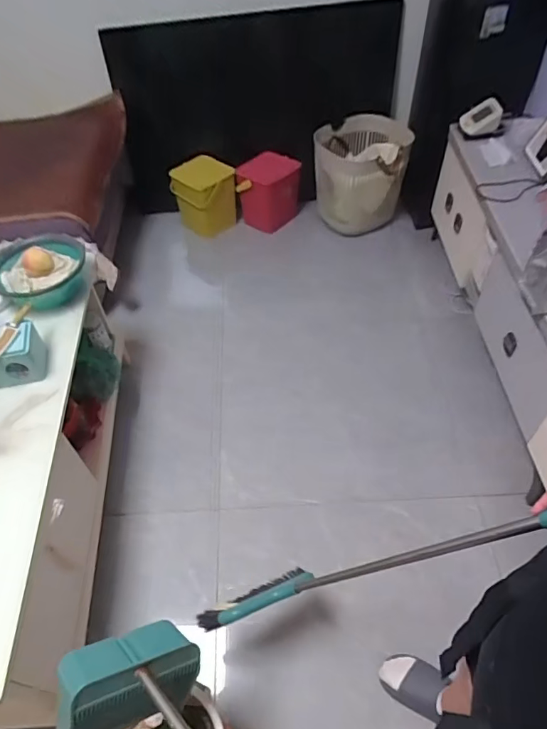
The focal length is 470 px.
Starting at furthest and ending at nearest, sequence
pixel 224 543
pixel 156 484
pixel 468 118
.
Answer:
pixel 468 118, pixel 156 484, pixel 224 543

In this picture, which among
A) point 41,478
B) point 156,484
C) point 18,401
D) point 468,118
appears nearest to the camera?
point 41,478

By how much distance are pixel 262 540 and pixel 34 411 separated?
717 millimetres

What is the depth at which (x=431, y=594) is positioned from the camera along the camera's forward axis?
3.621 feet

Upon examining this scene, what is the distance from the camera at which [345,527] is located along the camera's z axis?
134.1cm

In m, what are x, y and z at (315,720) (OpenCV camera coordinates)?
(0.103, 0.875, 0.978)

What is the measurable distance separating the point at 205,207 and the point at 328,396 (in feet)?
3.758

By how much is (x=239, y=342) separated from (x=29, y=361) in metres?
0.849

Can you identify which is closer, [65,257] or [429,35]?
[65,257]

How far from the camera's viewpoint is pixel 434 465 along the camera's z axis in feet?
4.959

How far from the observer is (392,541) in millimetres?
1301

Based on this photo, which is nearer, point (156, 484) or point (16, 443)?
point (16, 443)

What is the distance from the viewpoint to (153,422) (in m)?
1.627

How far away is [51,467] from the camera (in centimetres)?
103.3

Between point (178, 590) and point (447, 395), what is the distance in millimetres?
1154

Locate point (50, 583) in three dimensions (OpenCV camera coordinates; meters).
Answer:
(-0.492, 0.487, 0.919)

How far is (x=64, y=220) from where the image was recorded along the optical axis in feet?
5.757

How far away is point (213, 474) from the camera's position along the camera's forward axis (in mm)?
1492

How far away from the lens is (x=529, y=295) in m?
1.372

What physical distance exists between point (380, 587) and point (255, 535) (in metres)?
0.398

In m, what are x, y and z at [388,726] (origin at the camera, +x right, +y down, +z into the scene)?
(0.274, 0.868, 0.956)

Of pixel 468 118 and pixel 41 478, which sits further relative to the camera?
pixel 468 118

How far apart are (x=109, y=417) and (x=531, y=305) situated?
1.261 meters
